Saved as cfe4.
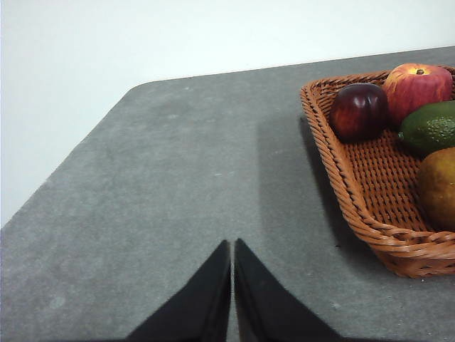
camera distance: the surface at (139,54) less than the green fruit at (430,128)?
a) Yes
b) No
b)
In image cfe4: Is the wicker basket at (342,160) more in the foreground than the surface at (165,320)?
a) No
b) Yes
a)
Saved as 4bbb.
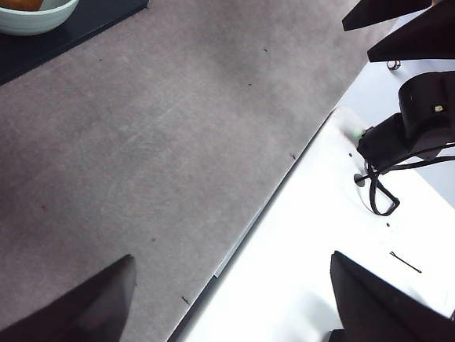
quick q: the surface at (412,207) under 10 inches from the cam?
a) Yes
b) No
b)
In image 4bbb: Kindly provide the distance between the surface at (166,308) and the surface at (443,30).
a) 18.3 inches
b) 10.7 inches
b)
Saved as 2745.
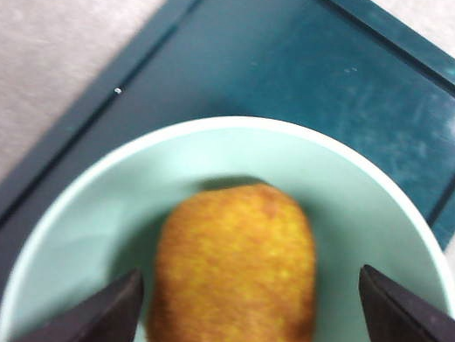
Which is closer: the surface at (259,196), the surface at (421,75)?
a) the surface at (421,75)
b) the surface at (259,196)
b)
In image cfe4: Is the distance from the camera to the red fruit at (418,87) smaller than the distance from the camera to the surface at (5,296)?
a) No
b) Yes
a)
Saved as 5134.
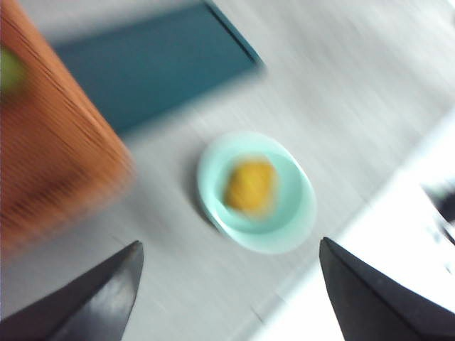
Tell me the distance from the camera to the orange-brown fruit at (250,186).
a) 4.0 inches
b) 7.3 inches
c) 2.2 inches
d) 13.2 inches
d)
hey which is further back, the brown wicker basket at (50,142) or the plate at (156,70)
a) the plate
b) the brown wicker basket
a)
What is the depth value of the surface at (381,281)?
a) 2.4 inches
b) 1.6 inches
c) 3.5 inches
c)
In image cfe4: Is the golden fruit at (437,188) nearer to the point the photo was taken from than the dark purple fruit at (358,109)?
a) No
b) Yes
b)
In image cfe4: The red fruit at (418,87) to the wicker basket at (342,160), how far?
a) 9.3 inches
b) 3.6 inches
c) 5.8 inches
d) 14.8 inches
c)
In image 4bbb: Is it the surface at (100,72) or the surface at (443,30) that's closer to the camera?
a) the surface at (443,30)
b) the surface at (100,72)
a)
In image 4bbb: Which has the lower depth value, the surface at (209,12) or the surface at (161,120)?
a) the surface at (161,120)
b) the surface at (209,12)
a)
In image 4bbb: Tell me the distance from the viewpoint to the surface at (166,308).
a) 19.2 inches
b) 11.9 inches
b)
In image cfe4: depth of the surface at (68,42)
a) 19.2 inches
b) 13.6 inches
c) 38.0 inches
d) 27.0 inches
d)
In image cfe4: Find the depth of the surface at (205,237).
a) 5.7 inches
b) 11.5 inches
b)
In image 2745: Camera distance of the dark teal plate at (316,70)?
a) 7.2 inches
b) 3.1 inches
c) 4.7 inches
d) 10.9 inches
a)
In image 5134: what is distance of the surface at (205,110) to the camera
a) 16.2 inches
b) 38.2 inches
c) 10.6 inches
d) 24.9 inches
a)
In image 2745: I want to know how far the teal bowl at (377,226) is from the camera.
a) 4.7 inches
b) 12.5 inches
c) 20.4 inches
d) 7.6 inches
a)
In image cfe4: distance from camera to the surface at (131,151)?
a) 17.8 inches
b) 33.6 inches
a)
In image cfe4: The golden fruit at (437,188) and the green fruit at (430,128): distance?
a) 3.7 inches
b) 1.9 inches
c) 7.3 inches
a)
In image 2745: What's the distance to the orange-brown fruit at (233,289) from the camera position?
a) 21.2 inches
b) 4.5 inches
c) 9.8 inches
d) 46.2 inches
b)
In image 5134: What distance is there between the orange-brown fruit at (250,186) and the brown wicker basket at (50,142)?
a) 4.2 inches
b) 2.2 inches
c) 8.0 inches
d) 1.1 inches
c)
